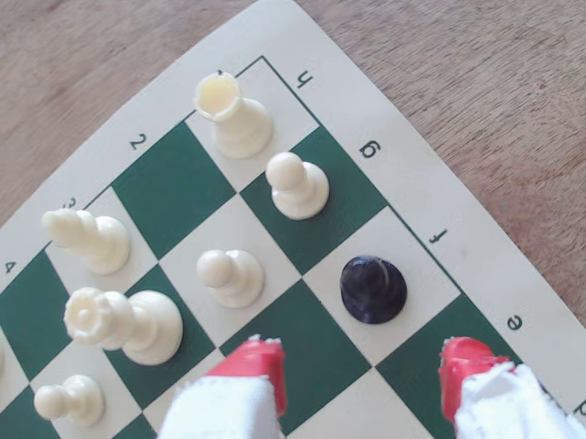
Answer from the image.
1. Set the gripper width for the bishop: how wide is it? (Unit: cm)
Around 2.2cm.
2. Say the depth of the bishop. (Unit: cm)
Around 20.6cm.
